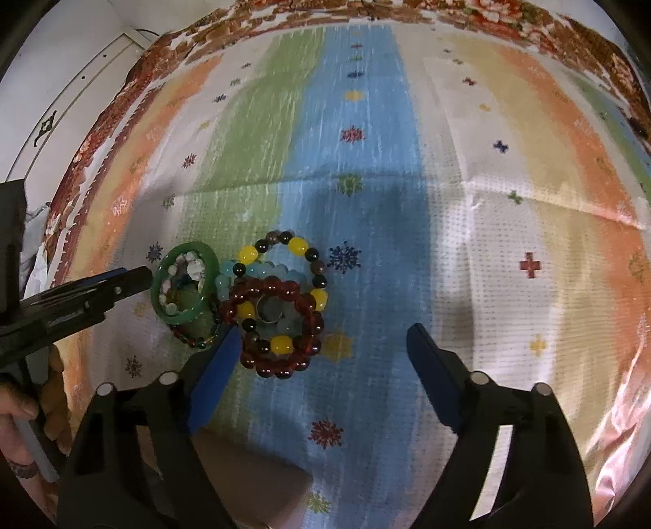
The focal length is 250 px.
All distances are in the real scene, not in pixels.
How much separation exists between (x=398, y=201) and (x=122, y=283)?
20.9 cm

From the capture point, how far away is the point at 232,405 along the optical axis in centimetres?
15.2

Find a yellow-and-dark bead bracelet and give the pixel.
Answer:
(293,248)

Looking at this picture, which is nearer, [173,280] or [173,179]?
[173,280]

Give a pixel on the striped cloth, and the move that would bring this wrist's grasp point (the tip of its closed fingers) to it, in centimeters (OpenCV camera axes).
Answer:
(508, 212), offset (14.2, -7.6, 2.5)

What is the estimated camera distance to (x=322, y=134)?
21.1cm

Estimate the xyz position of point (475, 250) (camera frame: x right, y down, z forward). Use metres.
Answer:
(0.105, -0.009, 0.152)

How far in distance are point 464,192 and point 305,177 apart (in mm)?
129

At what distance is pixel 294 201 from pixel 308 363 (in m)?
0.121

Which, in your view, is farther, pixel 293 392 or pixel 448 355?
pixel 293 392

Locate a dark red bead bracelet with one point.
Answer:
(281, 325)

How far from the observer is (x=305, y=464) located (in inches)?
4.96

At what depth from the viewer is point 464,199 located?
164 mm

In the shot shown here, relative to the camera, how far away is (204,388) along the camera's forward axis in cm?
7.2

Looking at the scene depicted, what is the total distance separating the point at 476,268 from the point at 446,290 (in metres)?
0.027

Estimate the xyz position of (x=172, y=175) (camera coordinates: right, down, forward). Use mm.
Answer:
(-182, -105, 244)

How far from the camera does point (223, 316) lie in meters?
0.162

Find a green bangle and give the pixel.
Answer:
[203,293]

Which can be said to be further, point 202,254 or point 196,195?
point 196,195

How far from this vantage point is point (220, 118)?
261 millimetres

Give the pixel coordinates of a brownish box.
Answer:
(260, 479)

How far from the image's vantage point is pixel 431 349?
8.9 centimetres
